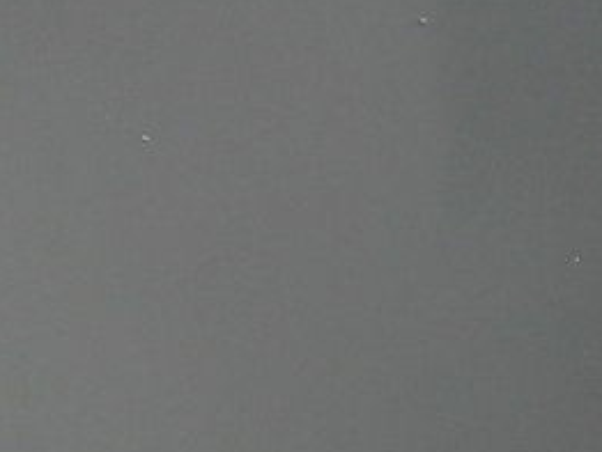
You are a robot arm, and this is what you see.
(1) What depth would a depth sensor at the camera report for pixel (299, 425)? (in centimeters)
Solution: About 35 centimetres from the camera.
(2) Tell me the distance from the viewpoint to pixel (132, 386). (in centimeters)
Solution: 34 centimetres or so.
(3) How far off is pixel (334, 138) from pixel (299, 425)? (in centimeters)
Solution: About 10 centimetres, straight-line.
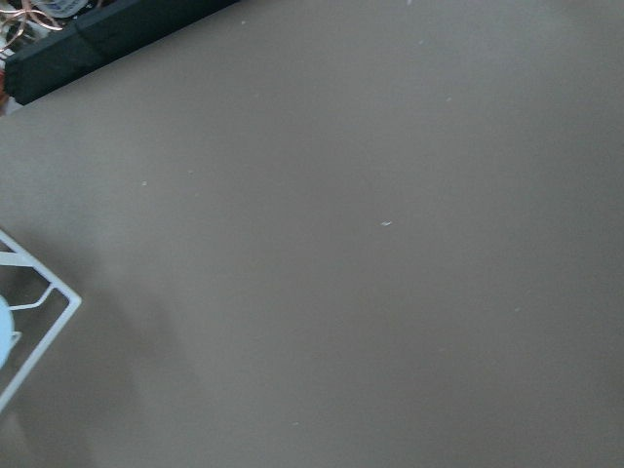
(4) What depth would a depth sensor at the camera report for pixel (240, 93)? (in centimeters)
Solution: About 43 centimetres from the camera.
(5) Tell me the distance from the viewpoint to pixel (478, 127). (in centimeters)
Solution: 41 centimetres or so.
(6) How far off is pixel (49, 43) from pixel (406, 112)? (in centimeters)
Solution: About 34 centimetres, straight-line.
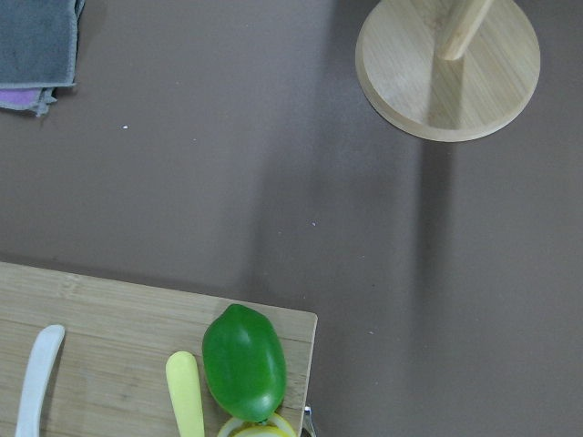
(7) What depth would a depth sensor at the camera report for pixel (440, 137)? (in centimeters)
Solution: About 34 centimetres from the camera.
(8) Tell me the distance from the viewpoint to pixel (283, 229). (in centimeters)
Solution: 33 centimetres or so.
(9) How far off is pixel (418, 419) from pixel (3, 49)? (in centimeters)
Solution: About 46 centimetres, straight-line.
